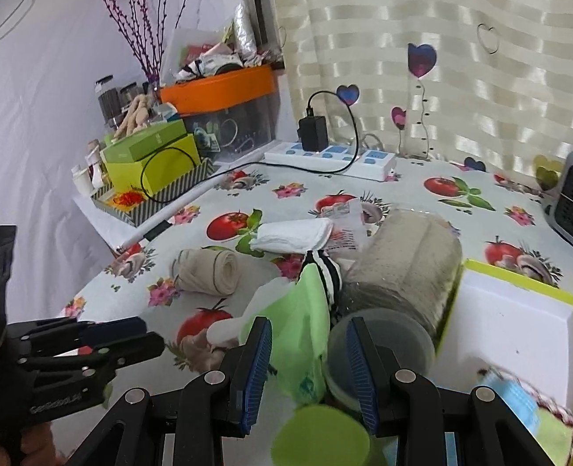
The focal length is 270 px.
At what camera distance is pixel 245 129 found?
0.639 metres

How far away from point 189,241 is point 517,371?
0.430 metres

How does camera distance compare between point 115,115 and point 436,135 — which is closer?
point 436,135

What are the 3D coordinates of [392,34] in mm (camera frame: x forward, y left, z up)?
(363, -179, 364)

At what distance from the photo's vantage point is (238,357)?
0.089 m

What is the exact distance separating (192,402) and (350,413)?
0.101 metres

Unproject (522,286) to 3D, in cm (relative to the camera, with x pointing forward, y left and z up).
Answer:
(18.6, -22.8, -4.6)

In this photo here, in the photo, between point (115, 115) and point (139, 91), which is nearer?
point (115, 115)

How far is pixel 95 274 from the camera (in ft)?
3.296

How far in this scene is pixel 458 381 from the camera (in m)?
0.157

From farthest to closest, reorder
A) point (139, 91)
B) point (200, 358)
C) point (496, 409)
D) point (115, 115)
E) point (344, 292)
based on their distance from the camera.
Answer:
point (139, 91), point (115, 115), point (200, 358), point (344, 292), point (496, 409)

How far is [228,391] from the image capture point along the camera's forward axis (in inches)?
2.88

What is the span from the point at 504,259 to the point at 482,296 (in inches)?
3.27

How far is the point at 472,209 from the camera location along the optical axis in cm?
33.5

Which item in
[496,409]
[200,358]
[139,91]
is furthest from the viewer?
[139,91]

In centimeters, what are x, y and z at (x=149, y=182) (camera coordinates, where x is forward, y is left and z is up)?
(49.9, 27.9, 10.7)

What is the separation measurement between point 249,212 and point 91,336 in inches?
11.64

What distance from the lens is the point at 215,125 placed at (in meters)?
0.604

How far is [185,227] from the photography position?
16.58 inches

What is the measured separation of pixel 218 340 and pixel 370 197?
0.296m

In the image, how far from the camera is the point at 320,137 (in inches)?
19.52

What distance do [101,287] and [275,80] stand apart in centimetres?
59.5

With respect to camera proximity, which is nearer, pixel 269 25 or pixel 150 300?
pixel 150 300
